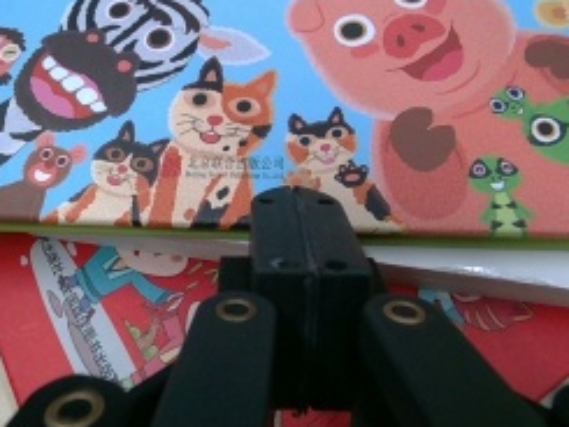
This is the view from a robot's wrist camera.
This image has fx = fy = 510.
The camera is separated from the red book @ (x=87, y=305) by 12.3 cm.
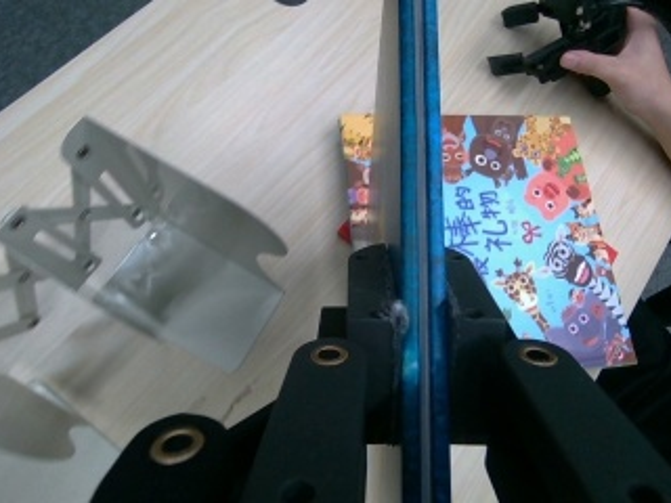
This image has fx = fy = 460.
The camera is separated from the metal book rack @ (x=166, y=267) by 41.4 cm.
